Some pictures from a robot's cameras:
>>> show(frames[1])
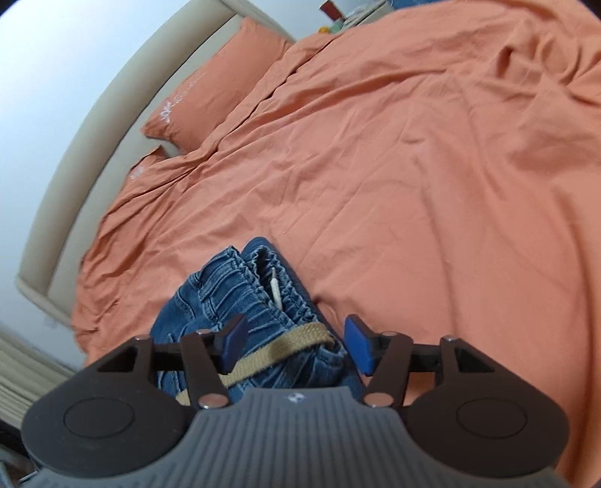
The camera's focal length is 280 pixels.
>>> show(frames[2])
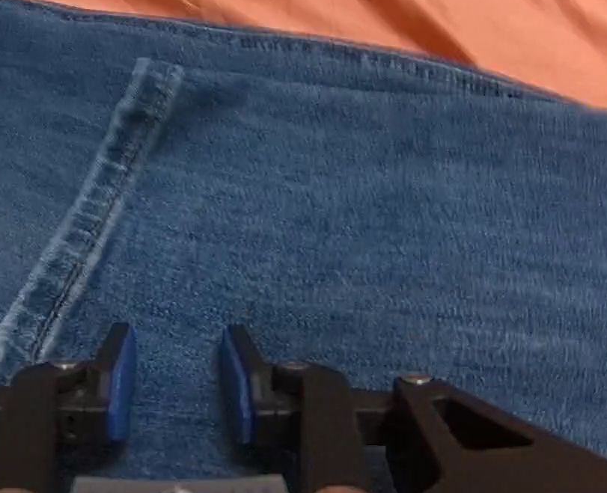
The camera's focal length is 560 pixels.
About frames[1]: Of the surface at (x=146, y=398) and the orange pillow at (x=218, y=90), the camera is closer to the surface at (x=146, y=398).
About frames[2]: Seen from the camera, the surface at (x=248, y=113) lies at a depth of 8.4in.
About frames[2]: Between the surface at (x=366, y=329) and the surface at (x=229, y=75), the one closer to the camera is the surface at (x=366, y=329).
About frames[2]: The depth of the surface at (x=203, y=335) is 6.0in.
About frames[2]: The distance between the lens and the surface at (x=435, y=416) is 3.3in.
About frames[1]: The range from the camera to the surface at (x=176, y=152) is 41.2in.
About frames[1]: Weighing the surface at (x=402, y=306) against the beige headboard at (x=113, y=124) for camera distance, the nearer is the surface at (x=402, y=306).
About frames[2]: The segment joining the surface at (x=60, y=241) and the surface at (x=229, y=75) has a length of 3.9in.
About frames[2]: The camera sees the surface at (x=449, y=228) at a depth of 7.3in.
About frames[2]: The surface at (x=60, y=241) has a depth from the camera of 6.6in.
